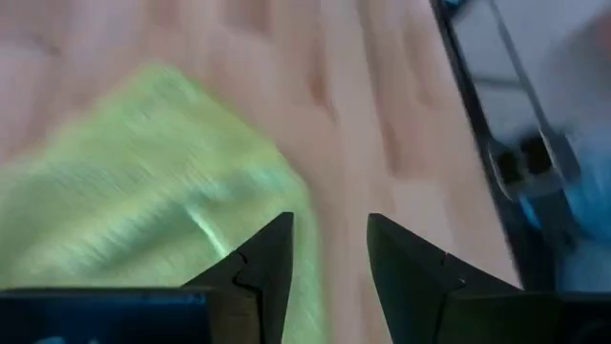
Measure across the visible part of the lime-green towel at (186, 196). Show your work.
True size ≈ 17.0 cm
Endpoints: (16, 163), (316, 222)
Size in pixels = √((316 - 16)² + (222 - 163)²) = 306 px
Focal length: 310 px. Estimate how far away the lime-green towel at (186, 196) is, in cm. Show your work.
Distance = focal length × true size / size in pixels = 310 × 17.0 / 306 = 17.2 cm
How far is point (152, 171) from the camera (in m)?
0.183
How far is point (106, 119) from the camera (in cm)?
18.8
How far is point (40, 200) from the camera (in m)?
0.162
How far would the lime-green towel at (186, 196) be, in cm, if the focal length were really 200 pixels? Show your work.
Distance = focal length × true size / size in pixels = 200 × 17.0 / 306 = 11.1 cm
